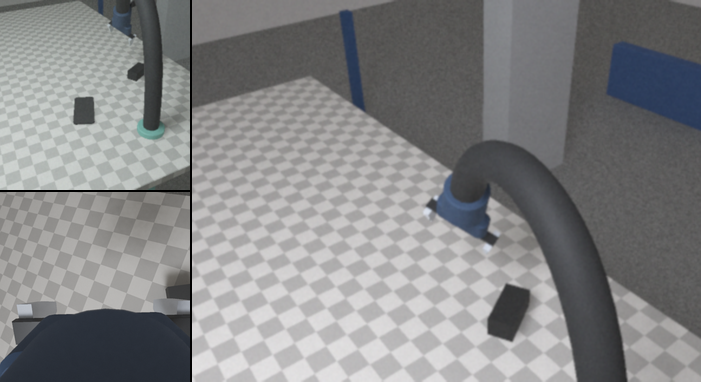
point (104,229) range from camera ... 33 cm
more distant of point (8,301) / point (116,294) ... Point (8,301)
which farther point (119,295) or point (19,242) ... Point (19,242)
